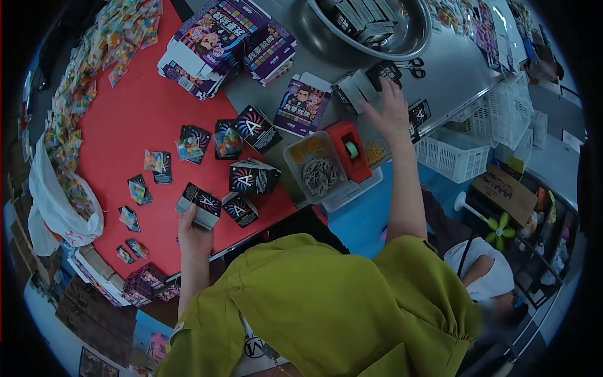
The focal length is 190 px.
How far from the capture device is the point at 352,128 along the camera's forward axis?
1.315 ft

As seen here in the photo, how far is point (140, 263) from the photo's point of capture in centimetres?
50.6

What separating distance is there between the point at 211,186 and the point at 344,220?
3.312ft

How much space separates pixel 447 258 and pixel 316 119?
112.7 cm

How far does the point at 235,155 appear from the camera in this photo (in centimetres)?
43.9

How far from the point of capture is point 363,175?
1.493ft

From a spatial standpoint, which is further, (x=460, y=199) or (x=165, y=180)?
(x=460, y=199)

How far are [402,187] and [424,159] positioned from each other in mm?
936

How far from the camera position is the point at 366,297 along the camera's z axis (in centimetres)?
17.0

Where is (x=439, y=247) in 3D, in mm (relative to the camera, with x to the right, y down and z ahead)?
(939, 391, 986)

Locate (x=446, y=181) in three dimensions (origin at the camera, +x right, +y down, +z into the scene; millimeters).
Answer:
(1454, -69, 1476)

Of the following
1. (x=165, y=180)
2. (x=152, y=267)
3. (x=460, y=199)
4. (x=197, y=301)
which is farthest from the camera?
(x=460, y=199)

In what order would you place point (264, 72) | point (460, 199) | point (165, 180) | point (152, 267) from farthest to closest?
point (460, 199), point (152, 267), point (165, 180), point (264, 72)

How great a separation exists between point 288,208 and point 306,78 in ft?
1.083

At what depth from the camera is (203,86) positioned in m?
0.298

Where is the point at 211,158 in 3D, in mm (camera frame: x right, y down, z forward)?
(-206, -72, 423)

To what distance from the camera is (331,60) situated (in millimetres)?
437

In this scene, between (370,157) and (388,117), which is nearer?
(388,117)

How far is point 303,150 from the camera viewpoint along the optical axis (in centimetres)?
46.1

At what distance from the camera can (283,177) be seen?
52.1 centimetres

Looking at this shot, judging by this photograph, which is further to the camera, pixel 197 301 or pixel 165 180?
pixel 165 180

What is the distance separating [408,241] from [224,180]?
16.21 inches

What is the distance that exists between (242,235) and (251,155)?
229 millimetres
